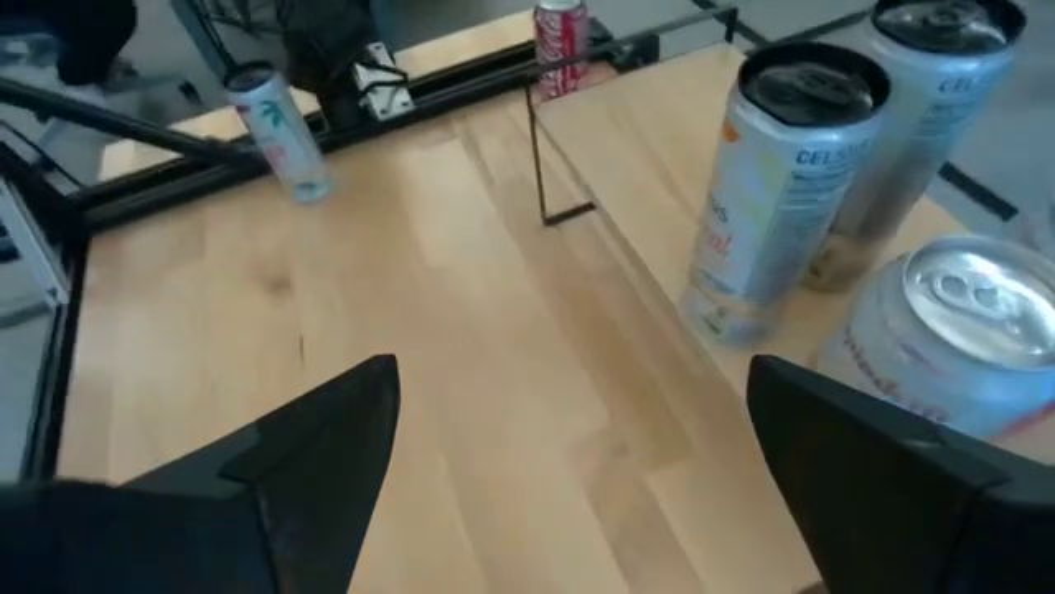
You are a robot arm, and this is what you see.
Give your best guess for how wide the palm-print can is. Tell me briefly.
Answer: Approximately 54 millimetres.
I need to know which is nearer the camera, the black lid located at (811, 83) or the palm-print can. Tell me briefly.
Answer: The black lid sits closer.
